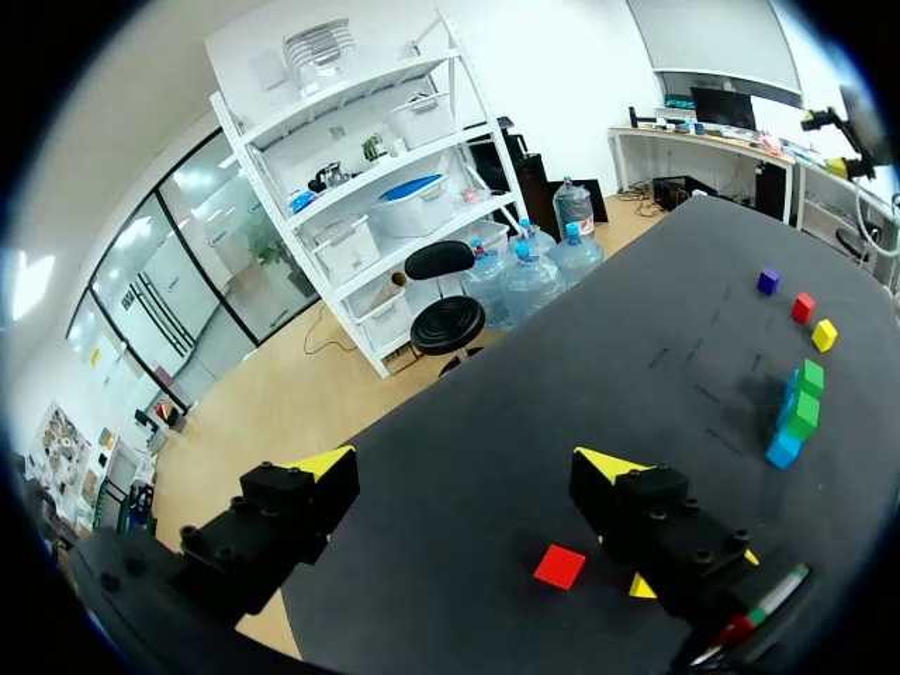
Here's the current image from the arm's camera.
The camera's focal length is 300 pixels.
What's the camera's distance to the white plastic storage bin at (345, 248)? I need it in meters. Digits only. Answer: 1.219
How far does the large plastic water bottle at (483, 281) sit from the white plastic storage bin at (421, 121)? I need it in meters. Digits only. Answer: 0.838
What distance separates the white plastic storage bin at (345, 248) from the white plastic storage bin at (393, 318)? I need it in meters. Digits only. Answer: 0.443
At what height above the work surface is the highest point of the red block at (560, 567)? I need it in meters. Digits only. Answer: 0.030
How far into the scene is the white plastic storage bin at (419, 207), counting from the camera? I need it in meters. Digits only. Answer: 1.250
